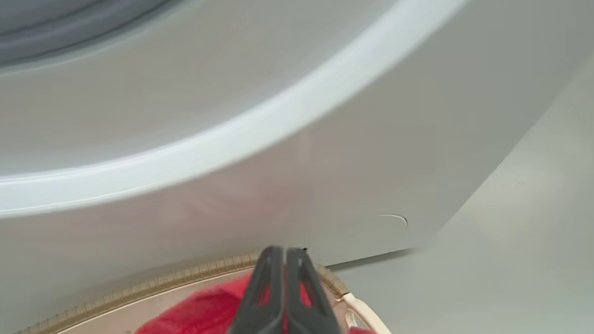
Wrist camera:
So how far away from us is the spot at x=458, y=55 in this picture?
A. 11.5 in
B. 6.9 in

B

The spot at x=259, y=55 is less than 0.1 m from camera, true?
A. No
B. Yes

A

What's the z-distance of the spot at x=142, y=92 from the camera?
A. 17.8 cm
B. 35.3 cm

A

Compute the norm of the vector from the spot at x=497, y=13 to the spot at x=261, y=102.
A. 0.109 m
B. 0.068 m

A

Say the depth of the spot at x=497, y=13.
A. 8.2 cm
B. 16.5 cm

B

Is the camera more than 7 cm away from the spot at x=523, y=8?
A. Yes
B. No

A

